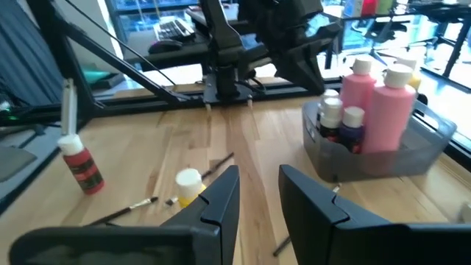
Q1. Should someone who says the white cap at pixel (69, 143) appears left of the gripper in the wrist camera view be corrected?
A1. no

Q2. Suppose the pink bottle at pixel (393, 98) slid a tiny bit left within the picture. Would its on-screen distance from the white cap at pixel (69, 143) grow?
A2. no

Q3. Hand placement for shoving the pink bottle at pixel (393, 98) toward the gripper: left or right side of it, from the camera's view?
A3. right

